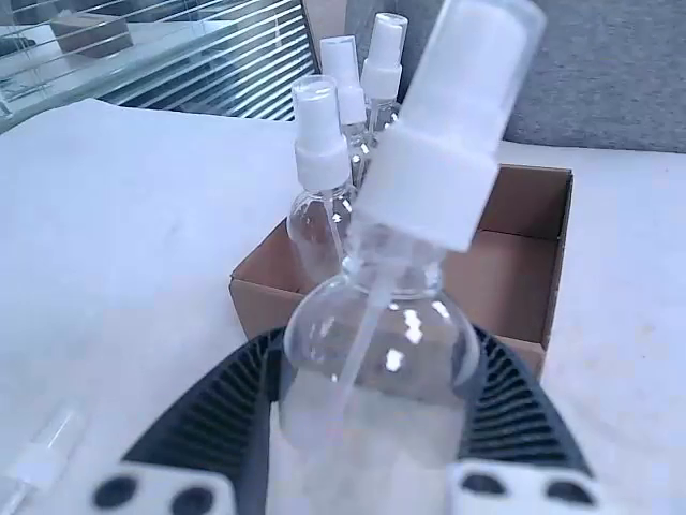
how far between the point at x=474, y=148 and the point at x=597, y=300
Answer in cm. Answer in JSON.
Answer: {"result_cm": 23.1}
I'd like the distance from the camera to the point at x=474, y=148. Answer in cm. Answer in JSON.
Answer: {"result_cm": 8.9}
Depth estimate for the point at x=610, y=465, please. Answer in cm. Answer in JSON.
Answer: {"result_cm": 20.6}
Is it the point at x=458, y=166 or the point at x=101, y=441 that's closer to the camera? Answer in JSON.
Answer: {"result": "point at x=458, y=166"}
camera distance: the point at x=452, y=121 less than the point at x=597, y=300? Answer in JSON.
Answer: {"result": true}
